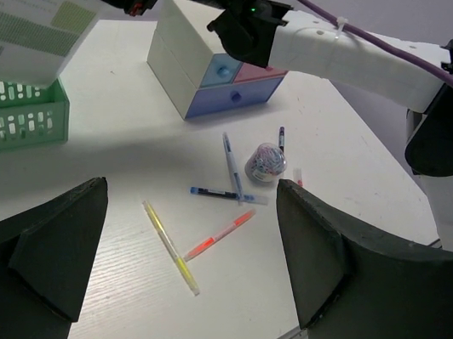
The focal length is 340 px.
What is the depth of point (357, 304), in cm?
7.1
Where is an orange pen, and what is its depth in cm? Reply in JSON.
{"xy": [249, 214], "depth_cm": 55.6}
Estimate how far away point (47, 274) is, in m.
0.094
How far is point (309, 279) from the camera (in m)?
0.103
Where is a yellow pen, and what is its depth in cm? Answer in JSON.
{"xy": [154, 218], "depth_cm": 49.3}
